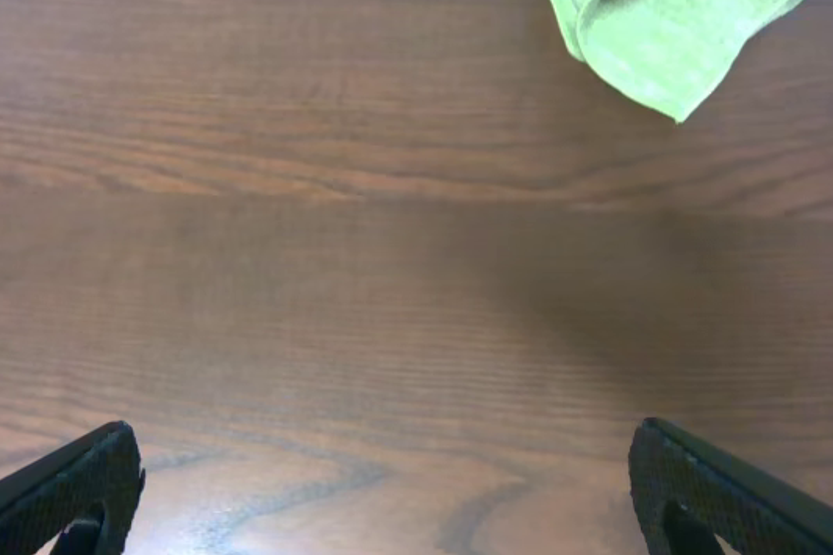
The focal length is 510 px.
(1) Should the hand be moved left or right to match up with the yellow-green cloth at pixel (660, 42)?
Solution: Right, that's it.
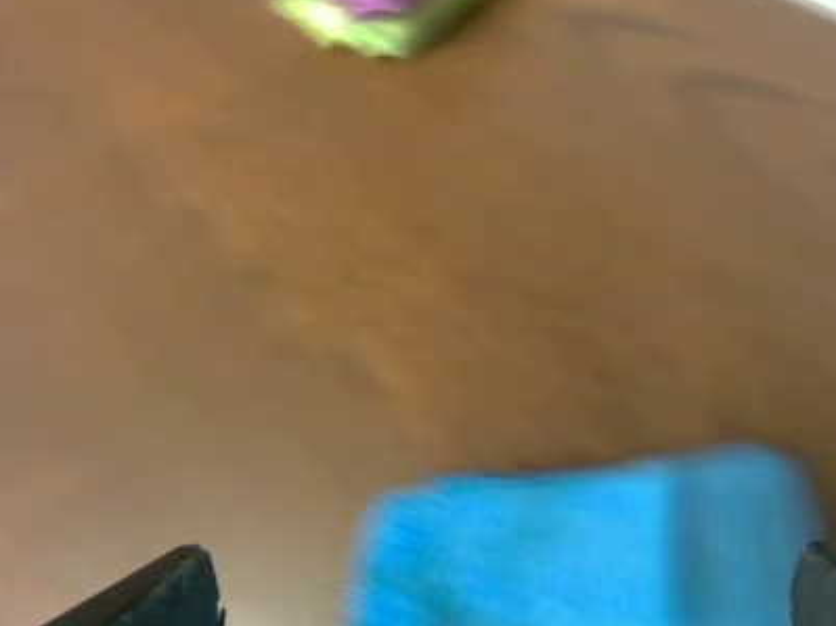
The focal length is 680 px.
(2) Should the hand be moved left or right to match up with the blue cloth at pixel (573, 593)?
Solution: Right, that's it.
